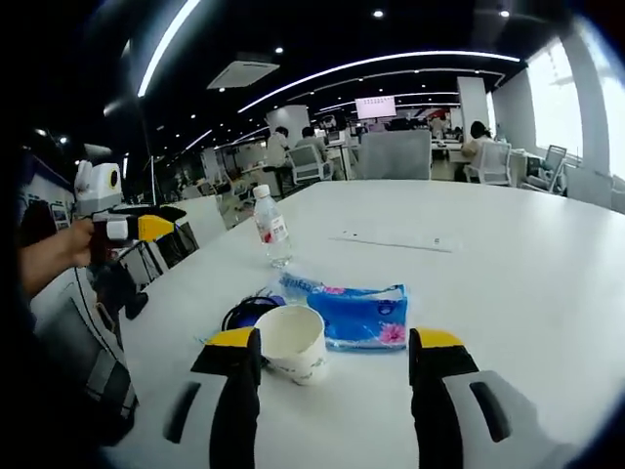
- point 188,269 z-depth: 518 mm
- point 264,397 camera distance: 189 mm
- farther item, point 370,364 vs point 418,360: Point 370,364
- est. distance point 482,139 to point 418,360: 2536 mm
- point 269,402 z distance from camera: 183 mm
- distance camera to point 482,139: 1591 mm
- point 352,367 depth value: 217 mm
